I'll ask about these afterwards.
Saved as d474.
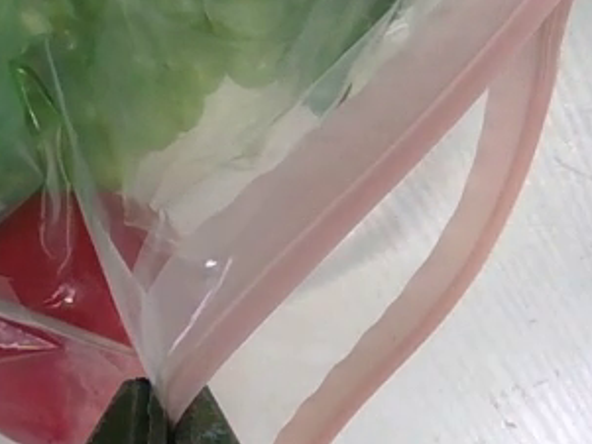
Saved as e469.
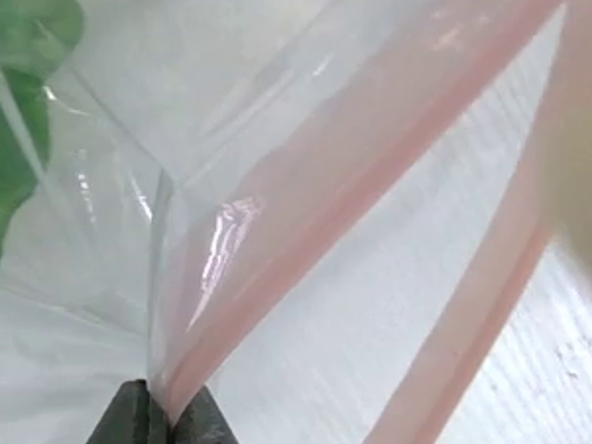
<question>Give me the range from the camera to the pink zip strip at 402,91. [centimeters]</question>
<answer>27.9</answer>
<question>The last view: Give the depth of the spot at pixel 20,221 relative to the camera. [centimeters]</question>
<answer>27.2</answer>
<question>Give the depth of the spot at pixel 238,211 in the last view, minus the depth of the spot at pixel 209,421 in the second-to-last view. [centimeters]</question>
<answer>17.0</answer>
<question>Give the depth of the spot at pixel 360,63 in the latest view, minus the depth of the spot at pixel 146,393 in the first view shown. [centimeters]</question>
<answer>14.5</answer>
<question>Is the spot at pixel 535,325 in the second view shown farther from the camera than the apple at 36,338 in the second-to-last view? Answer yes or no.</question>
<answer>Yes.</answer>
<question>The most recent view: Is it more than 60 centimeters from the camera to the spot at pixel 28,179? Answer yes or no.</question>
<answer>No.</answer>
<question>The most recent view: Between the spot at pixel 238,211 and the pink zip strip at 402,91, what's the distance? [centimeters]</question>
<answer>6.6</answer>
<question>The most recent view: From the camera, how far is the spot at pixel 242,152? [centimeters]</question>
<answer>28.0</answer>
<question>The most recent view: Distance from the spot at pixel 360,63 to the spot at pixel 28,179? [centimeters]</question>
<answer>11.3</answer>
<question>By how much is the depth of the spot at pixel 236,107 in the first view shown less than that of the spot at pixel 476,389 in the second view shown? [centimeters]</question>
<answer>4.5</answer>
